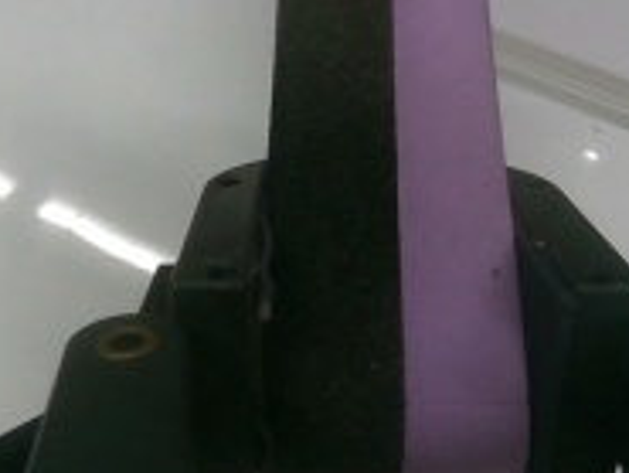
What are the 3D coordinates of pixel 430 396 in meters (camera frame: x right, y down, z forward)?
(0.013, 0.017, 0.082)

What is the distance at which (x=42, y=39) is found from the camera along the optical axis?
20.0cm

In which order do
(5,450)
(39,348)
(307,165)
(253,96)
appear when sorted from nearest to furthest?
(5,450) < (307,165) < (39,348) < (253,96)

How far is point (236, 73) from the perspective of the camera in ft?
0.664

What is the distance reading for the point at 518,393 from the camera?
0.083 m

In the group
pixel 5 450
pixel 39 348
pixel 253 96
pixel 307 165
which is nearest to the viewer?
pixel 5 450

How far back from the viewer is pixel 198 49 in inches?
8.06

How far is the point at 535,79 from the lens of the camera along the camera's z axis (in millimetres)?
213

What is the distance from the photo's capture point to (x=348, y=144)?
3.60 inches

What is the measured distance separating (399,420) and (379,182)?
0.028 metres

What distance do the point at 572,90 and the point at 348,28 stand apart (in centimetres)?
13.6

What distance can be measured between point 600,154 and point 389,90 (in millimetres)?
128

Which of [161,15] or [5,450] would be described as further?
[161,15]

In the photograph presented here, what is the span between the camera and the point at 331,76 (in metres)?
0.094

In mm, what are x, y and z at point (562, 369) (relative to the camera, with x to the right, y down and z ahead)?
(25, 13, 76)

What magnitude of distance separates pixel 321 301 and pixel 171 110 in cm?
12.3

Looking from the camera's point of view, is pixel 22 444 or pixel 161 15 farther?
pixel 161 15

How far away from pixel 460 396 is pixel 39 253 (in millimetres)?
120

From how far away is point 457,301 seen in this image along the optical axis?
0.086 meters

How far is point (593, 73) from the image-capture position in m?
0.217

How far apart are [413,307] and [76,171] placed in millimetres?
122

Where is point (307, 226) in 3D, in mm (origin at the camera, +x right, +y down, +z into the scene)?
(-1, -1, 88)

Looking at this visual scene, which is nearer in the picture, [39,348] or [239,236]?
[239,236]
